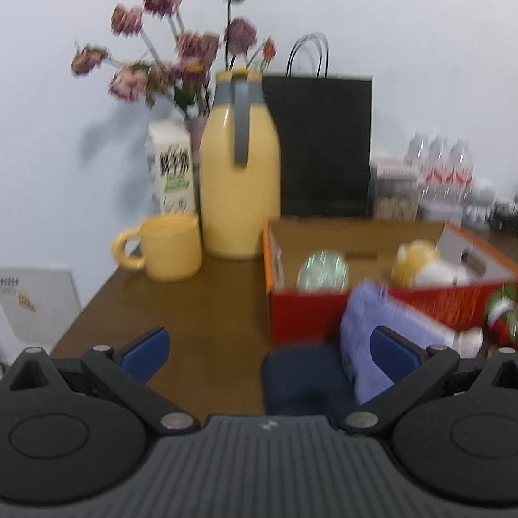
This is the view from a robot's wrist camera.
Query: Is the measured width of the tall yellow thermos jug below 0.06 m?
Result: No.
Query: how far and which way, in camera directions (left/right, up/down, forward/back), is the tall yellow thermos jug near (240, 141) from the yellow mug near (170, 238)?
Result: 0.101 m to the right, 0.138 m up, 0.005 m back.
Query: On the screen, which way vertically is the tall yellow thermos jug from the box near (369, 244)? Up or down?
Result: Up.
Query: If you use the box near (369, 244) as a reference, is the tall yellow thermos jug on the left or the right in the photo?
Result: Left.
